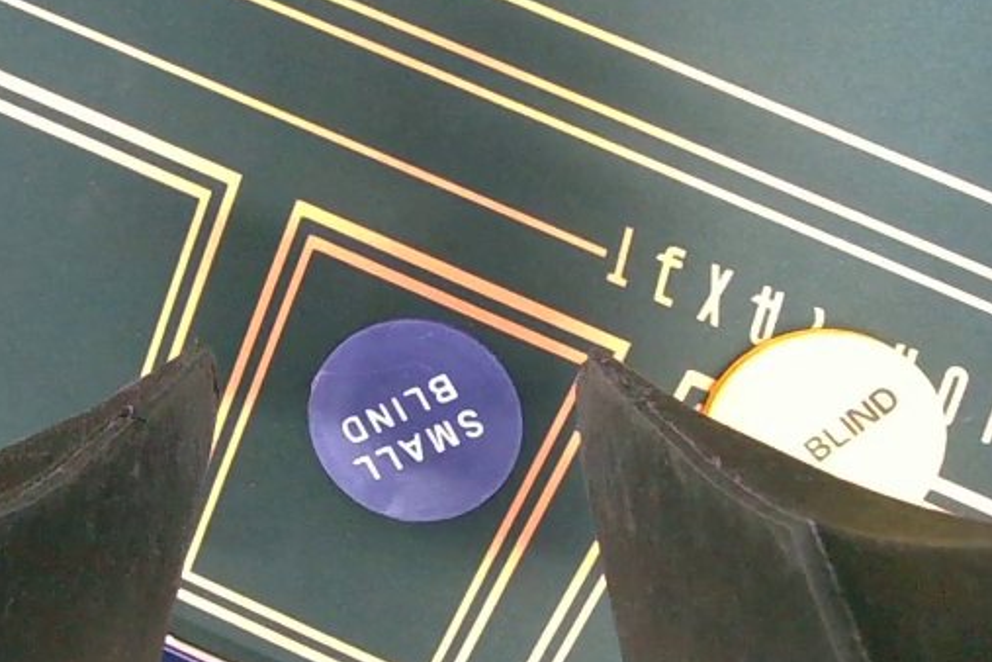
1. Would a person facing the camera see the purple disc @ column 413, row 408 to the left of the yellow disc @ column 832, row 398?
no
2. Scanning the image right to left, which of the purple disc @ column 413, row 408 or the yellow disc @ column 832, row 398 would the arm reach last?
the purple disc
